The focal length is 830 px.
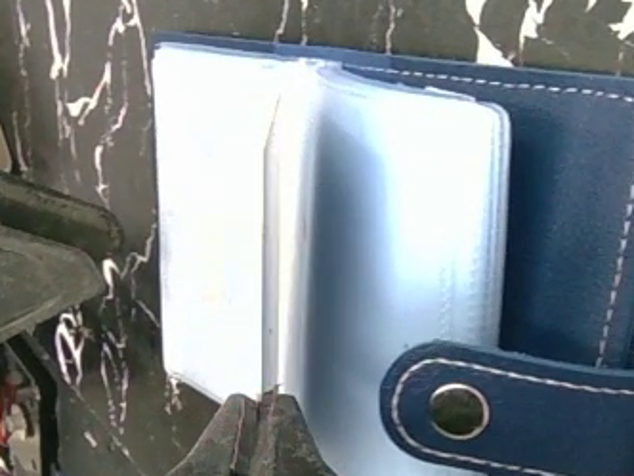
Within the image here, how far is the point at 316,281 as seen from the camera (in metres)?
0.173

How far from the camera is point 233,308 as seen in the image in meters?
0.214

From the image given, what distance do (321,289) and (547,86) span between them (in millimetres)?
61

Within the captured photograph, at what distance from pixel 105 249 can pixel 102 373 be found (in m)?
0.108

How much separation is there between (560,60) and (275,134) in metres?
0.059

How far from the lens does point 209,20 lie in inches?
9.02

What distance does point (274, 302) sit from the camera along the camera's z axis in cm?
18.5

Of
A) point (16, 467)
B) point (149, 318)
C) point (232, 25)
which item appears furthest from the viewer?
point (16, 467)

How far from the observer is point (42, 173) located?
347 millimetres

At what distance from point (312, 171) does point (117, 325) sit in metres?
0.169

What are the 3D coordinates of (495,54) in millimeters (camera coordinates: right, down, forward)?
(33, -33, 156)

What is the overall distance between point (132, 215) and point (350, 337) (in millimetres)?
140

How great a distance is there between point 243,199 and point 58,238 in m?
0.069

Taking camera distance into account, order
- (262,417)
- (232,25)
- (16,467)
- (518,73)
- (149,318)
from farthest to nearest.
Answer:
(16,467)
(149,318)
(232,25)
(518,73)
(262,417)

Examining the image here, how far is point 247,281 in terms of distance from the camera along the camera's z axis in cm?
20.7

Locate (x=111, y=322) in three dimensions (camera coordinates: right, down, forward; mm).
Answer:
(-79, 33, 316)

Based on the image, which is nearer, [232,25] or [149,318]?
[232,25]

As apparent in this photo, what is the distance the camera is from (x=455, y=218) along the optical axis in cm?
14.2

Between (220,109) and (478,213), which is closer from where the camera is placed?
(478,213)

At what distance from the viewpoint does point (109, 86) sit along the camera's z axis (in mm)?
284

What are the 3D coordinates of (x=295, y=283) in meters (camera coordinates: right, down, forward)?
(-0.005, 0.010, 0.175)

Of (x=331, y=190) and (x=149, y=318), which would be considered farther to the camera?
(x=149, y=318)

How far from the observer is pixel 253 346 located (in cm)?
21.0
